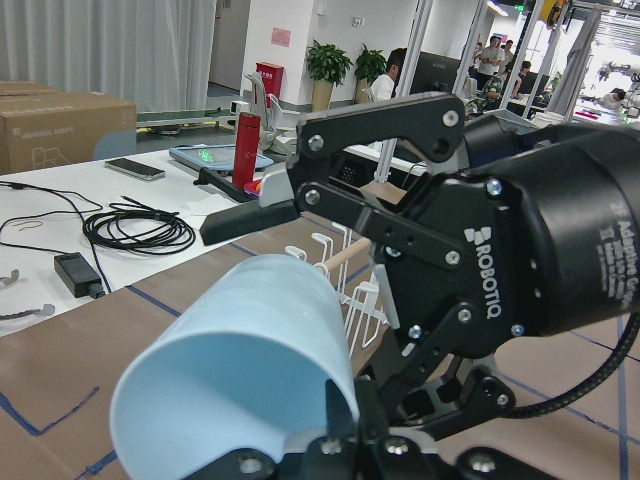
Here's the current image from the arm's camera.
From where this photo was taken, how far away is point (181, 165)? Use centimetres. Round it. 148 centimetres, roughly.
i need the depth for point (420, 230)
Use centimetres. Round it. Approximately 17 centimetres.
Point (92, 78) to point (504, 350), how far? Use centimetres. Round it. That's roughly 383 centimetres.
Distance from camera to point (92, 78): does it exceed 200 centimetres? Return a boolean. True
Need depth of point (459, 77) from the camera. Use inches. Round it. Somewhere near 72 inches.
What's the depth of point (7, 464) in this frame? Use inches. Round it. 17 inches from the camera.
